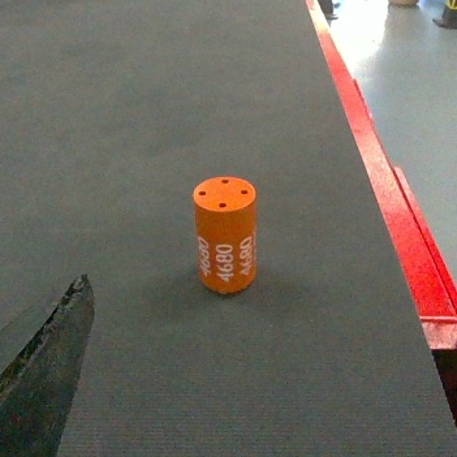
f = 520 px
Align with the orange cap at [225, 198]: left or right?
left
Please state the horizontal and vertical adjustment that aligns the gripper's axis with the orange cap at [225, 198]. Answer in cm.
left 3.4 cm, down 12.5 cm
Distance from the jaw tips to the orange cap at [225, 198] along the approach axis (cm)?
23.1 cm
